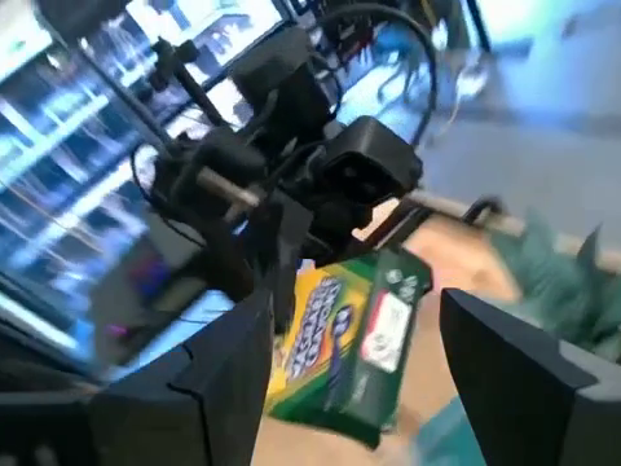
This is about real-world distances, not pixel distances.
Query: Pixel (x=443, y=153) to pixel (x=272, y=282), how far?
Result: 3.00 metres
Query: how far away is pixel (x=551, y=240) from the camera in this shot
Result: 0.46 metres
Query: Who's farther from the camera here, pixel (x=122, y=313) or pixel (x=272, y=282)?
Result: Pixel (x=122, y=313)
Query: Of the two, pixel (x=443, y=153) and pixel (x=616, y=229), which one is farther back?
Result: Pixel (x=443, y=153)
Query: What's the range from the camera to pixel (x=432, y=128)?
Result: 3.33 metres
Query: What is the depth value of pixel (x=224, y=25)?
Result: 3.28 metres
